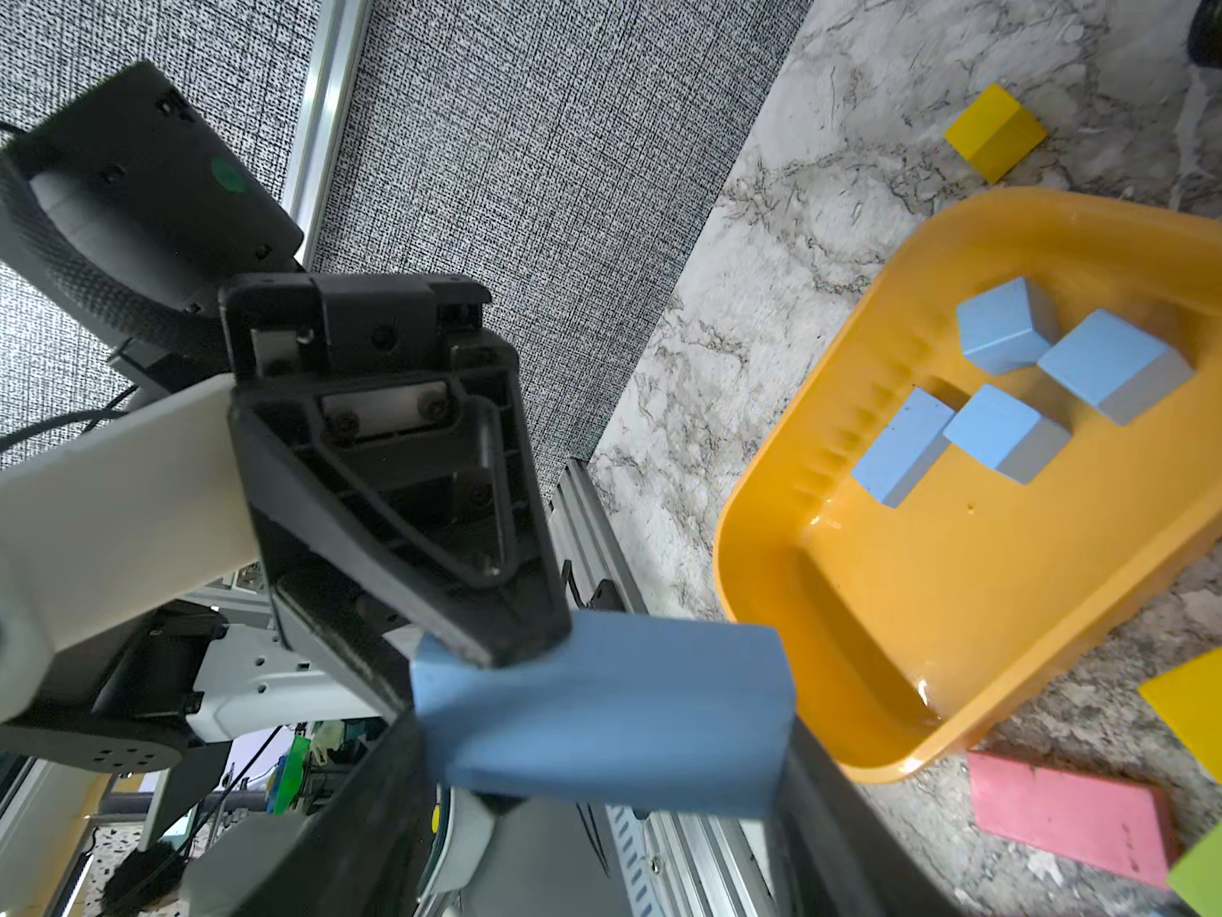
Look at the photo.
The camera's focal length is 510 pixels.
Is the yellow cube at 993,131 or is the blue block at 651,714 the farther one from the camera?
the yellow cube

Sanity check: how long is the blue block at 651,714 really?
2.4 in

